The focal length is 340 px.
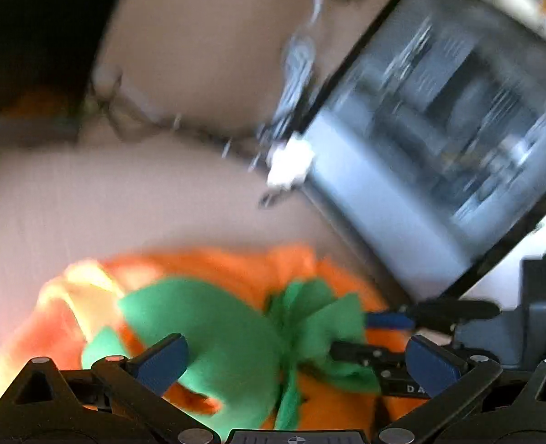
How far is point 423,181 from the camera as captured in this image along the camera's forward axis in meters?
0.418

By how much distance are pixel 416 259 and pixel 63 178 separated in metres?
0.425

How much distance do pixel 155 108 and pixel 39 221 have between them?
0.246m

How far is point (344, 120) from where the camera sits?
1.622 feet

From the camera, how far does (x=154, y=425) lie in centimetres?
6.1

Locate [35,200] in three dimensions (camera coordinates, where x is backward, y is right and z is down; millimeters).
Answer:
(-259, -214, -25)

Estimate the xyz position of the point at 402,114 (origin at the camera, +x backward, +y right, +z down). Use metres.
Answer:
(-0.433, 0.174, -0.150)

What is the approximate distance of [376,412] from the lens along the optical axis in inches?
9.18

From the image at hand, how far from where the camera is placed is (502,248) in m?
0.345

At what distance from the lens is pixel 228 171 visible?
18.39 inches

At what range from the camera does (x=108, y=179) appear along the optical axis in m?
0.331

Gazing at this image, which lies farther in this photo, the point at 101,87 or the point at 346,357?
the point at 101,87

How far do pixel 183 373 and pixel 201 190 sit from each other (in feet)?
0.980

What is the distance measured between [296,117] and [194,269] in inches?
15.32

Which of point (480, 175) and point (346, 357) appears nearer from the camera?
point (346, 357)

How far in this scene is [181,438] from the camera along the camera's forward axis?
57 millimetres

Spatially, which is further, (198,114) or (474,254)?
(198,114)
